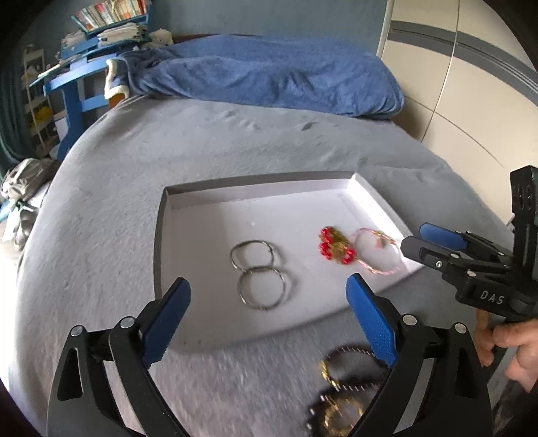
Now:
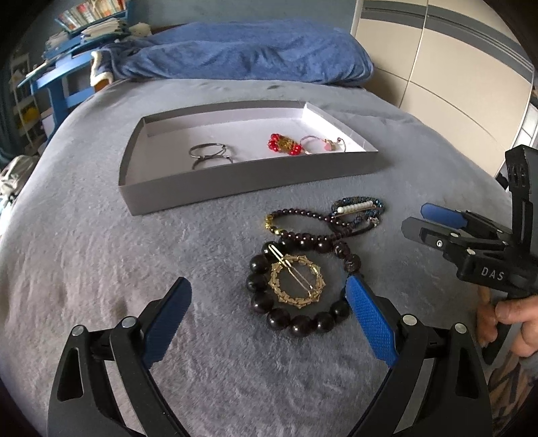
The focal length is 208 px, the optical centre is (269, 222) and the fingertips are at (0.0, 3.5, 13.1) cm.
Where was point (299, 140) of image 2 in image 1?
[350, 236]
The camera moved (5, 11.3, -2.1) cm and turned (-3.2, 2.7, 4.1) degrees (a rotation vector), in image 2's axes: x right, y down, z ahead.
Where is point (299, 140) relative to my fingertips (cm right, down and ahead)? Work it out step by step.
Match in image 1: (350, 236)
Lens distortion: small
Without the rotation = (350, 236) rotated by (3.2, -2.7, -4.1) degrees = (339, 219)
Disparity in y = 219 - 140 = 79 px
Pixels from centre = 219 - 222 = -3 px
Depth = (focal length * move down - pixels from centre * move ahead) / disparity = (208 * 11.3 - (-3) * (-2.1)) / 79 = (2350.4 - 6.3) / 79 = 2344.1 / 79 = 29.7 cm
Right of the camera ≈ 4.6 cm
Down from the camera ≈ -12.4 cm
Offset = (right, down, depth) - fingertips = (4.6, -12.4, 29.7) - (0.0, 3.5, 13.1) = (4.6, -15.9, 16.6) cm
If I closed now, would that point be between the fingertips? no
